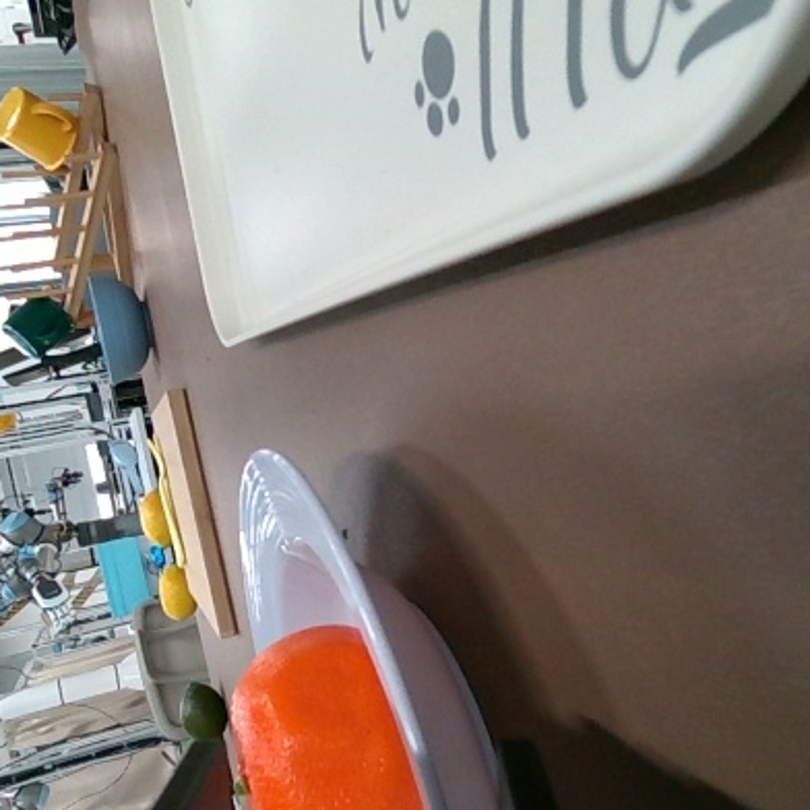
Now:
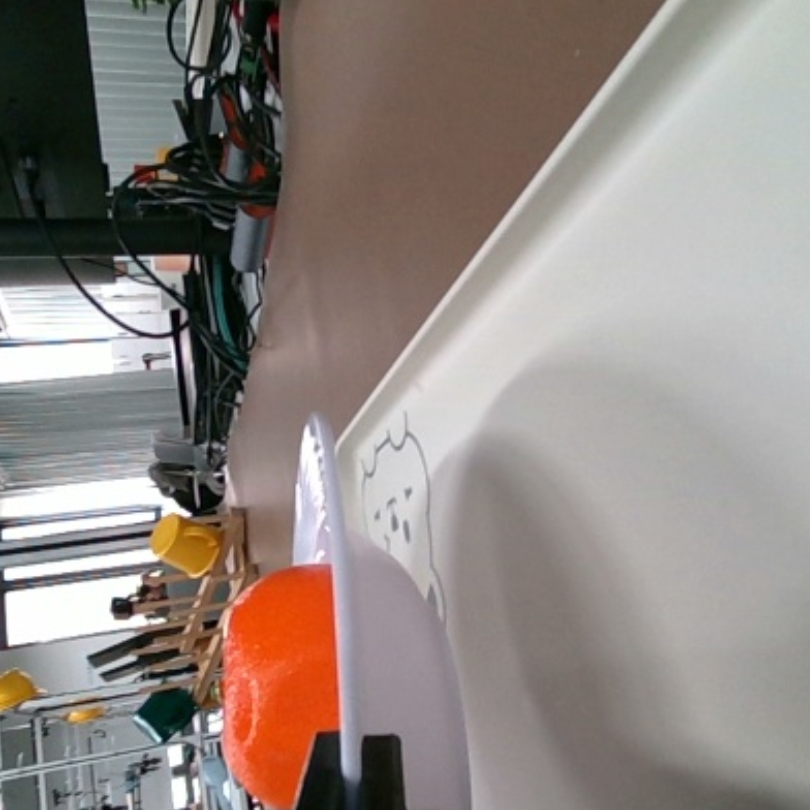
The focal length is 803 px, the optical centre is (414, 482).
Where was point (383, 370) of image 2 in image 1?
out of view
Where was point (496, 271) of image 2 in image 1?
out of view
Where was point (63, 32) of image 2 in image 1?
out of view
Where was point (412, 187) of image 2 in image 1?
out of view
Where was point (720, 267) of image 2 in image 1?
out of view
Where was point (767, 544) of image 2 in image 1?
out of view
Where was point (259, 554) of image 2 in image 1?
[114, 124]
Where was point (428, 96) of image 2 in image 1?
out of view
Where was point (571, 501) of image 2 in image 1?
out of view
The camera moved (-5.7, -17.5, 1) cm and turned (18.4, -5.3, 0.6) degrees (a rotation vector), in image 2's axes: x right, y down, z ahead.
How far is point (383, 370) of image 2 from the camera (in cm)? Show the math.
Match in image 1: out of view, so can't triangulate
Depth ≈ 39.7 cm
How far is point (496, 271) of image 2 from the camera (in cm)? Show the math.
Match in image 1: out of view, so can't triangulate
Depth ≈ 23.5 cm
